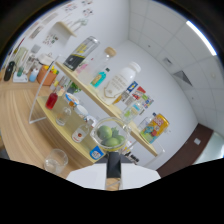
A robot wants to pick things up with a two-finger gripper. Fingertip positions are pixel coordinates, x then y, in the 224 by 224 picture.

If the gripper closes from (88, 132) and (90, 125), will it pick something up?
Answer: Yes

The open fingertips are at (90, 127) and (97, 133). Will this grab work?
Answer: No

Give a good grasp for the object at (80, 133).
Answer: [[80, 122], [91, 131]]

